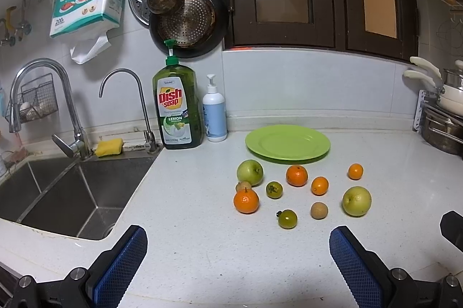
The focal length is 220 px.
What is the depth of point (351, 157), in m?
0.50
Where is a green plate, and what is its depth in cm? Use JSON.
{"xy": [295, 143], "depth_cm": 57.0}
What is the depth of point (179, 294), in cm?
22.7
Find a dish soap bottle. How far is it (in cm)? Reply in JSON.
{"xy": [175, 82], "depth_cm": 49.7}
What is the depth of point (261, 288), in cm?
23.3
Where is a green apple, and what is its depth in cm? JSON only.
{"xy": [357, 200], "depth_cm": 30.6}
